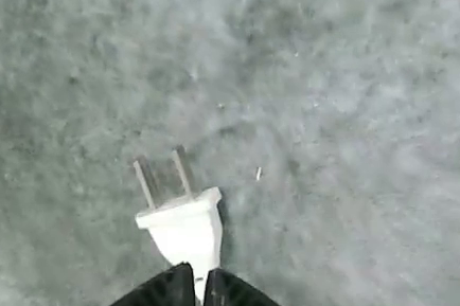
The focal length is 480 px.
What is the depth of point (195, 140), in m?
0.139
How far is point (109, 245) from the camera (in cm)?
16.0
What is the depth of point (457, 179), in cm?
12.2
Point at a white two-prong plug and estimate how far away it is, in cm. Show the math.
Position in the image: (183, 225)
Opposite edges: (154, 242), (218, 189)
Apparent span = √((218 − 154)² + (242 − 189)²) = 83 px
True span ≈ 2.5 cm
Distance from the camera = focal length × true span / apparent span = 480 × 2.5 / 83 = 14.5 cm
